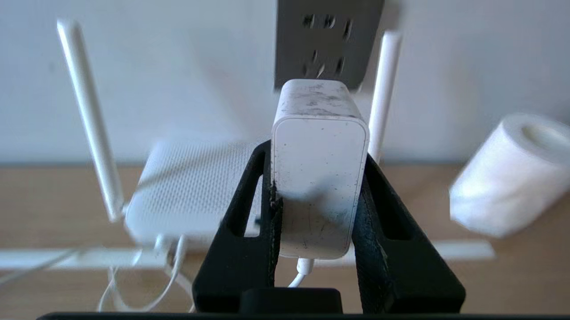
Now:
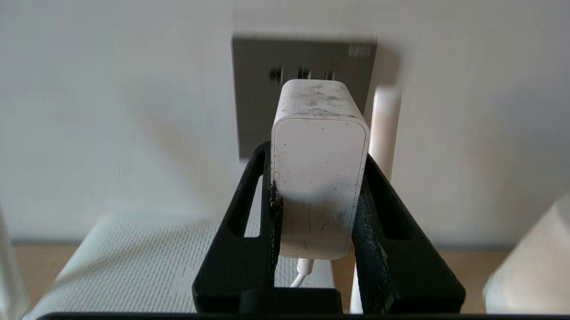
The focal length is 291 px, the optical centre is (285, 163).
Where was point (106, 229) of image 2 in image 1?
[167, 149]
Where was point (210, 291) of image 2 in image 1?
on the gripper
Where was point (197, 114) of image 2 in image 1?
[244, 53]
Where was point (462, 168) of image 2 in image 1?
[441, 97]
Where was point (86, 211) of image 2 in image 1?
[148, 136]
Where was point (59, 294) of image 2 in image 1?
[150, 191]
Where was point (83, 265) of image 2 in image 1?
[159, 173]
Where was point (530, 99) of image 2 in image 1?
[495, 41]
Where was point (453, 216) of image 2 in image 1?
[433, 137]
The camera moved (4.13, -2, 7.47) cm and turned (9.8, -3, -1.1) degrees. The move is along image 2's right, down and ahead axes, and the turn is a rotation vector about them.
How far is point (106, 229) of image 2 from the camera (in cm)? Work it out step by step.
In image 1: (167, 149)
Lens distortion: small
Corrected for the turn = (167, 149) rotated by (-9.8, 3, 1.1) degrees = (184, 197)
Parallax in x = 184 - 106 = 78 px
Pixels from centre = 184 - 285 = -101 px
Depth = (focal length * move right - pixels from centre * move ahead) / parallax = (291 * 4.13 - (-101) * 7.47) / 78 = (1201.83 - (-754.47)) / 78 = 1956.3 / 78 = 25.1 cm
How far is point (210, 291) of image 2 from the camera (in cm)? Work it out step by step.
In image 1: it moves with the camera, so can't triangulate
Depth: about 6.4 cm
